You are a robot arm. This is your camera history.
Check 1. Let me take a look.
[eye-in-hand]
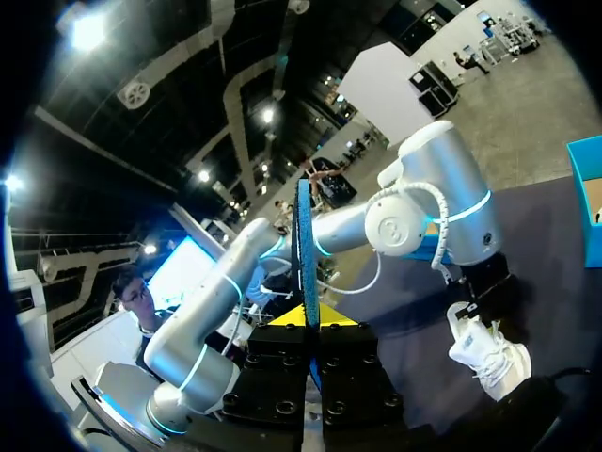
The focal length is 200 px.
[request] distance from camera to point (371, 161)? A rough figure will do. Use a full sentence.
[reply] Relative to the camera, point (371, 161) sits at a depth of 6.0 meters.
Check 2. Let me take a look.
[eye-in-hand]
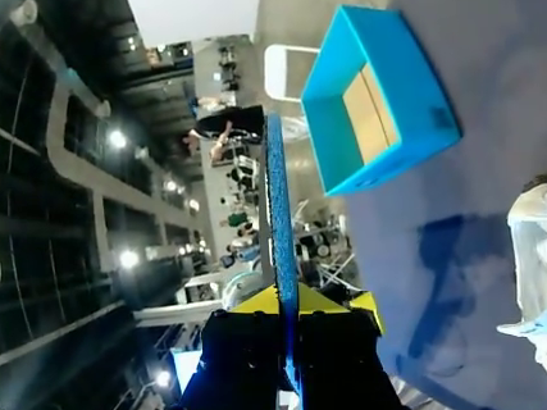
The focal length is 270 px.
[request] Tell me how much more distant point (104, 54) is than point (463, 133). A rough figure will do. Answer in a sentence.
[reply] The depth of point (104, 54) minus the depth of point (463, 133) comes out to 4.8 meters.
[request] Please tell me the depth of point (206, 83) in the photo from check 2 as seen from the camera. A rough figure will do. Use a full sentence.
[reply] In camera coordinates, point (206, 83) in the photo from check 2 has a depth of 6.4 meters.
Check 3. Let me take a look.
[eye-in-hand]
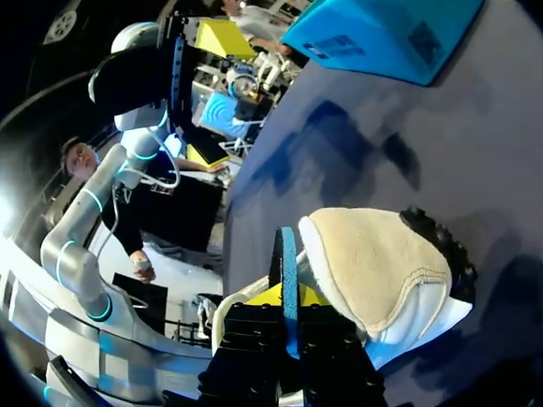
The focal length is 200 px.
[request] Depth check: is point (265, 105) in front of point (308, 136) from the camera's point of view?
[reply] no
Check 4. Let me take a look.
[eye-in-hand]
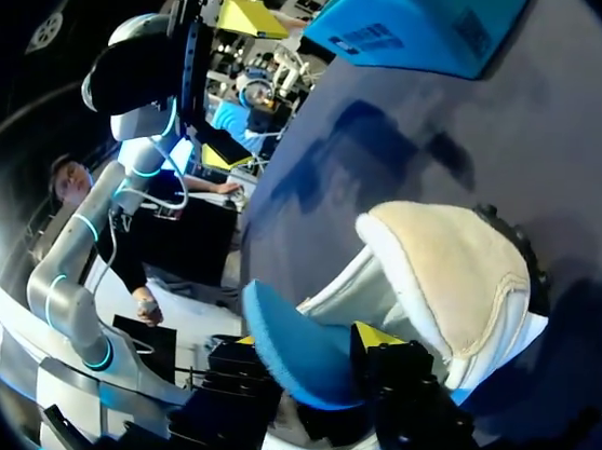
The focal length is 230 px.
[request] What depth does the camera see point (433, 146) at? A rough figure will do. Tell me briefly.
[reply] The z-distance from the camera to point (433, 146) is 0.2 meters.
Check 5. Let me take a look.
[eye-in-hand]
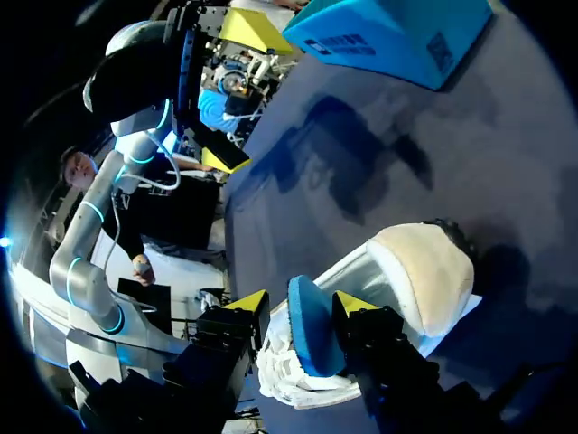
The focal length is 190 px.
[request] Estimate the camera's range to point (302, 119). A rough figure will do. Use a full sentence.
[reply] By my estimate, point (302, 119) is 0.4 meters from the camera.
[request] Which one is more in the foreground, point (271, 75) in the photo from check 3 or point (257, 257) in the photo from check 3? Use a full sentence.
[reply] When point (271, 75) in the photo from check 3 and point (257, 257) in the photo from check 3 are compared by distance to the camera, the closer is point (257, 257) in the photo from check 3.
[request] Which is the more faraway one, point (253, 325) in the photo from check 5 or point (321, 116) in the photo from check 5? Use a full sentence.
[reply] Between point (253, 325) in the photo from check 5 and point (321, 116) in the photo from check 5, the one lying at greater depth is point (321, 116) in the photo from check 5.
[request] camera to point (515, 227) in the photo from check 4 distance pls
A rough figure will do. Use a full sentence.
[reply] The camera sees point (515, 227) in the photo from check 4 at a depth of 0.1 meters.
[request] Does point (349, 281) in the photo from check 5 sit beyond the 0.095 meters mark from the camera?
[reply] yes
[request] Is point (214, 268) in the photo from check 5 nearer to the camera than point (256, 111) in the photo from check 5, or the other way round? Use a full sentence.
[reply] Comparing how far point (256, 111) in the photo from check 5 and point (214, 268) in the photo from check 5 are from the camera, the nearer is point (256, 111) in the photo from check 5.
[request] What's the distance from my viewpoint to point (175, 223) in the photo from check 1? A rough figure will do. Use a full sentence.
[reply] The depth of point (175, 223) in the photo from check 1 is 5.9 meters.
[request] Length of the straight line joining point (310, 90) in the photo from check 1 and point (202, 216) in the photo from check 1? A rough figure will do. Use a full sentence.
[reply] Measured point to point, point (310, 90) in the photo from check 1 and point (202, 216) in the photo from check 1 are 6.2 meters apart.
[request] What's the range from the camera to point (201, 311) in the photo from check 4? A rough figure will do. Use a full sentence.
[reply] The estimated depth of point (201, 311) in the photo from check 4 from the camera is 2.8 meters.
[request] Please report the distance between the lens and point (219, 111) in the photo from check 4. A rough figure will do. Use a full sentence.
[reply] By my estimate, point (219, 111) in the photo from check 4 is 2.7 meters from the camera.
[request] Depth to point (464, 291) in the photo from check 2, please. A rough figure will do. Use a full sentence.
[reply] Point (464, 291) in the photo from check 2 sits 0.4 meters from the camera.
